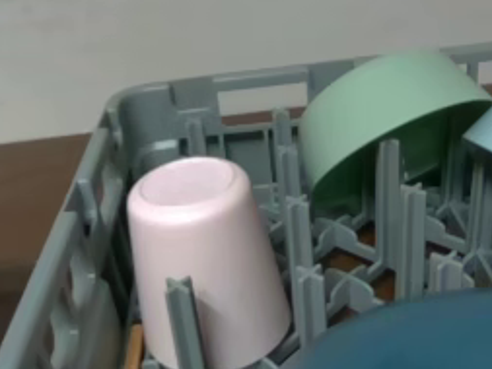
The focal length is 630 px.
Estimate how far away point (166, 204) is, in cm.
27.2
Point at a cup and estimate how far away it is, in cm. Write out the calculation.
Pixel: (193, 214)
Opposite edges: (137, 279), (273, 252)
Apparent span = √((273 - 137)² + (279 - 252)²) = 139 px
Physical span ≈ 6.3 cm
Distance from the camera = focal length · physical span / apparent span = 630 · 6.3 / 139 = 28.6 cm
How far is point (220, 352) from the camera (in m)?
0.290
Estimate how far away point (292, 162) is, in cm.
43.1
